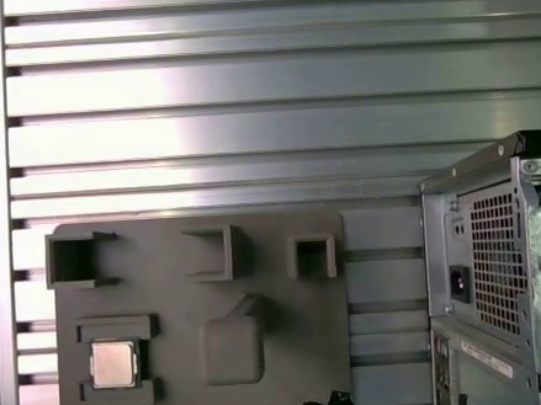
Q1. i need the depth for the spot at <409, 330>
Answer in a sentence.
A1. The distance between the camera and the spot at <409, 330> comes out to 36.3 centimetres.

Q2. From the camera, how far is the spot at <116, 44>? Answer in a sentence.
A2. The scene depth at the spot at <116, 44> is 39.6 centimetres.

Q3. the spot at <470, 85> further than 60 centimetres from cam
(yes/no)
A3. no

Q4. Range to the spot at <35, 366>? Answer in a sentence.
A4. The image puts the spot at <35, 366> at a depth of 37.6 centimetres.

